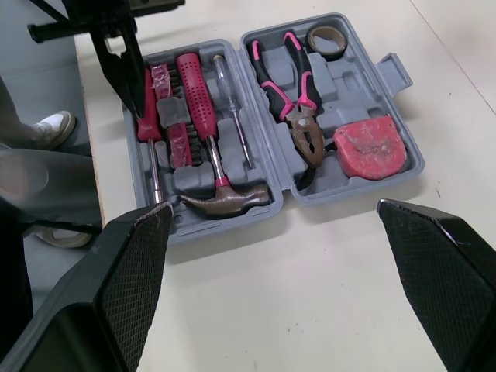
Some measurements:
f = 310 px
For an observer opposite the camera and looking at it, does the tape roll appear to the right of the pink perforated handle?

no

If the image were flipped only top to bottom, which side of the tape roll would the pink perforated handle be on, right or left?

left

